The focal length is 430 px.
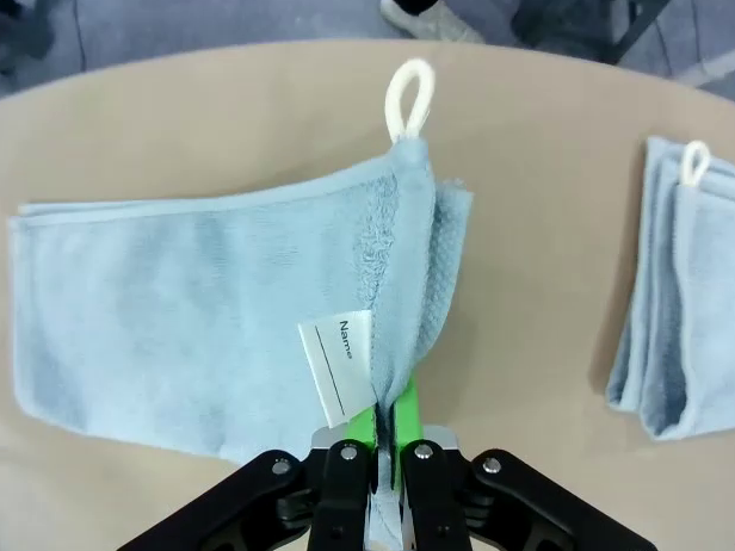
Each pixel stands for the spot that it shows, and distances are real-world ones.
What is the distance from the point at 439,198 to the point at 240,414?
203 millimetres

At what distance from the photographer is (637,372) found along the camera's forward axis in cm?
22.2

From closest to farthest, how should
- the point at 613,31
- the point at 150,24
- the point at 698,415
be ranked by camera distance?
the point at 698,415 < the point at 613,31 < the point at 150,24

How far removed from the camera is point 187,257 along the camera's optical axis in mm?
249

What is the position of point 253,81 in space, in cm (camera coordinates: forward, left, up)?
(23.3, 6.8, 11.5)

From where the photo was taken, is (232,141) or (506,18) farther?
(506,18)

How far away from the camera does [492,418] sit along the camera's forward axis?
253 mm

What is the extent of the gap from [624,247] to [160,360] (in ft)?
0.999

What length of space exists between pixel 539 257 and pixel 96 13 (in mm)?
1632

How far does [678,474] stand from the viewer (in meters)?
0.250

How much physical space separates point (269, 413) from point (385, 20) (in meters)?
1.099

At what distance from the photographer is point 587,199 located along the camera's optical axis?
0.752 ft

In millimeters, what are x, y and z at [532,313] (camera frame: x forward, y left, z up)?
(241, -97, -22)

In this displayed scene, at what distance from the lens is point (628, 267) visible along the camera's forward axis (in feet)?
0.764

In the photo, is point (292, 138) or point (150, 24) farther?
point (150, 24)

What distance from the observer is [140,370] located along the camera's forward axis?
0.263 metres

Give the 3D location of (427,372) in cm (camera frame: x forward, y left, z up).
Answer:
(25.1, -3.6, -5.8)

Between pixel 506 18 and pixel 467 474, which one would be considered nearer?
pixel 467 474

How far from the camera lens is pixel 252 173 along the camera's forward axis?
0.241m

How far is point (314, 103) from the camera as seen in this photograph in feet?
0.765

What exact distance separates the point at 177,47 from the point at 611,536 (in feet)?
4.643

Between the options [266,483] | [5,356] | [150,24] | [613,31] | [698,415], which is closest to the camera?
[266,483]

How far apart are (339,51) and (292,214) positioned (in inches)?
3.90
